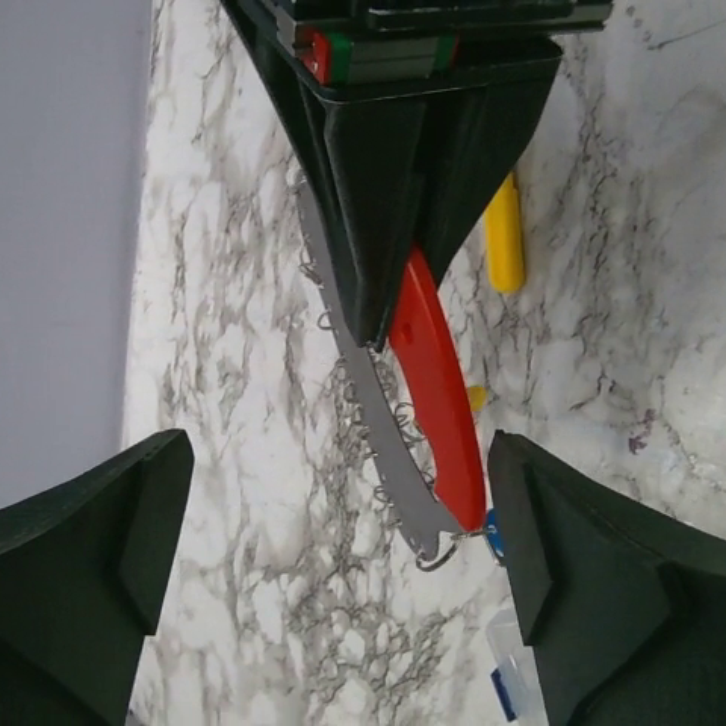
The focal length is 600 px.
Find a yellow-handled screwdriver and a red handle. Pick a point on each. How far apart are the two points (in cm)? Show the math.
Yellow-handled screwdriver: at (504, 220), depth ≈ 32.3 cm
Red handle: at (419, 336), depth ≈ 16.3 cm
Gap across the image ≈ 9.5 cm
Depth gap = 32.3 - 16.3 = 16.0 cm
Straight-line distance = sqrt(gap across the image^2 + depth gap^2) = sqrt(9.5^2 + 16.0^2) = 18.6 cm
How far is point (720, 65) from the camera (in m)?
0.264
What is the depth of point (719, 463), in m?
0.280
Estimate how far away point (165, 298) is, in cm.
57.0
